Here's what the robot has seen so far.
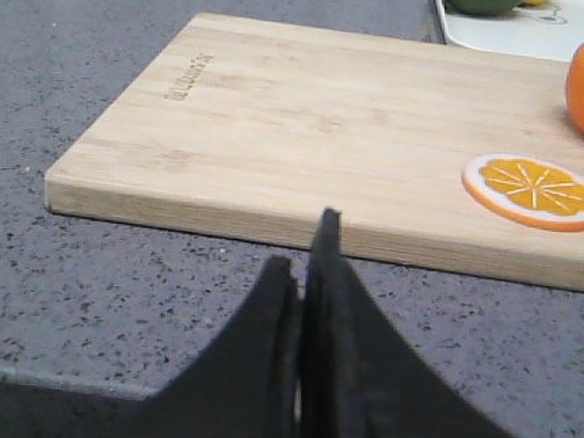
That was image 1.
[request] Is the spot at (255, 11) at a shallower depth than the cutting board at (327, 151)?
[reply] nope
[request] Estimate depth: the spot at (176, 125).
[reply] about 305 millimetres
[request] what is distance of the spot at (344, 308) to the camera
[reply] about 95 millimetres
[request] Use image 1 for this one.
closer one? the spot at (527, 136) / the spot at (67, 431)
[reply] the spot at (67, 431)
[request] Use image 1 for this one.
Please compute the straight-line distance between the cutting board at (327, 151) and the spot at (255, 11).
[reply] about 283 millimetres
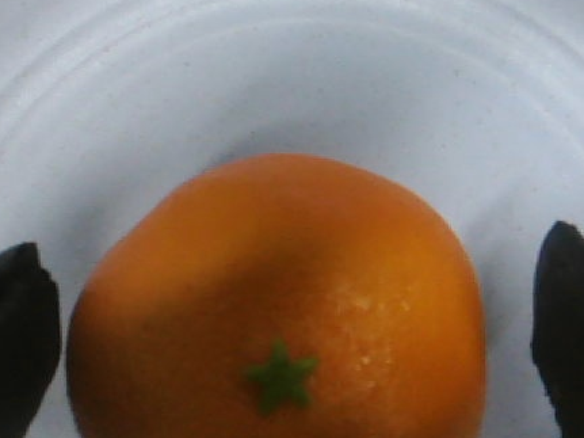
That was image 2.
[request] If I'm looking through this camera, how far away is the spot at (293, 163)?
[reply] about 120 millimetres
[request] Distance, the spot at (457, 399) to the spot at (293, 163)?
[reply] about 48 millimetres
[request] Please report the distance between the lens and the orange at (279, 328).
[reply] about 101 millimetres
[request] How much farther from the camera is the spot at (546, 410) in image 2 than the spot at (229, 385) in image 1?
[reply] 89 millimetres
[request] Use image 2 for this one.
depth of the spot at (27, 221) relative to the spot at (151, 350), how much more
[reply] about 60 millimetres
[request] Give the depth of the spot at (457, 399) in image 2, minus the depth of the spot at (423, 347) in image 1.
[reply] -113 millimetres
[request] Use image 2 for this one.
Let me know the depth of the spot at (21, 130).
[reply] about 162 millimetres
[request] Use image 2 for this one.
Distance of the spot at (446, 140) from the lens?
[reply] about 174 millimetres
